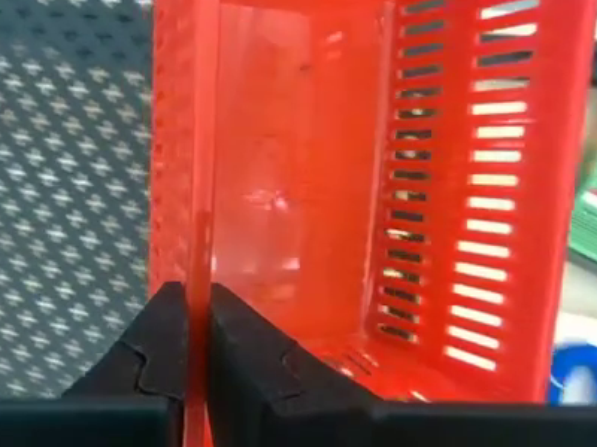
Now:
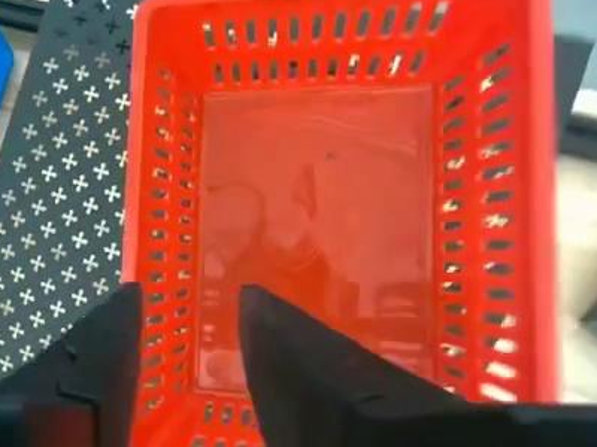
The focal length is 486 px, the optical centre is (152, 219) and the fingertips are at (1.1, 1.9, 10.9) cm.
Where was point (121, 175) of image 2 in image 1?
[54, 158]
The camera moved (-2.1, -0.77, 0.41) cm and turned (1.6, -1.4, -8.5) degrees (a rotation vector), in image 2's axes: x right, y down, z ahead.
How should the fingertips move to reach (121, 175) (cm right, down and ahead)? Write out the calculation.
Match in image 1: (54, 158)
Lens distortion: small
Without the rotation = (54, 158) rotated by (-1.6, 1.4, 8.5) degrees = (76, 159)
Shift in x = 76 - 121 = -45 px
Pixels from centre = 76 - 152 = -76 px
Depth = (focal length * move right - pixels from centre * move ahead) / shift = (486 * (-2.1) - (-76) * 0.41) / (-45) = (-1020.6 - (-31.16)) / (-45) = -989.44 / (-45) = 22.0 cm
Right of the camera = (x - centre x) * depth / focal length = (121 - 152) * 22.0 / 486 = -1.4 cm
Down from the camera = (y - centre y) * depth / focal length = (175 - 219) * 22.0 / 486 = -2.0 cm
Offset = (right, down, depth) - fingertips = (-1.4, -2.0, 22.0) - (1.1, 1.9, 10.9) = (-2.5, -3.9, 11.1) cm
Is that point where the fingertips would close? no
